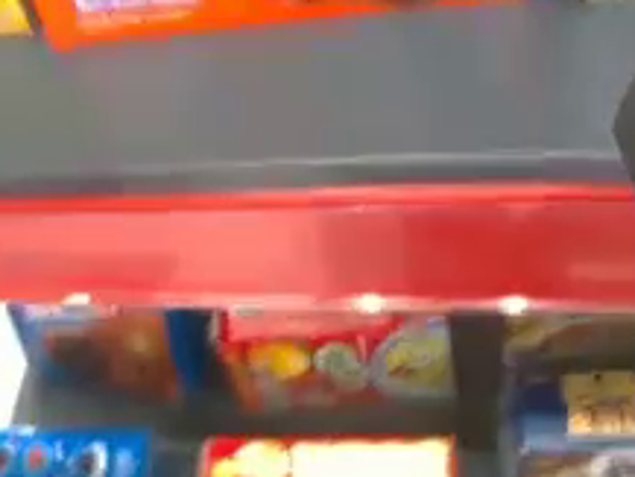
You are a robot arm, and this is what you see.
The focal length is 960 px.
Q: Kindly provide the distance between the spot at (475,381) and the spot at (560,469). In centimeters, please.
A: 15.6
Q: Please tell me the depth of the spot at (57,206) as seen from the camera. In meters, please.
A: 0.313
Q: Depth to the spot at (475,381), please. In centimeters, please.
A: 68.3
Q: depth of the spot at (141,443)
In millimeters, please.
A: 606
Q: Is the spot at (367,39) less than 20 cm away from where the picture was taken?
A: No
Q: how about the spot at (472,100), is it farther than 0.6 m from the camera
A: No
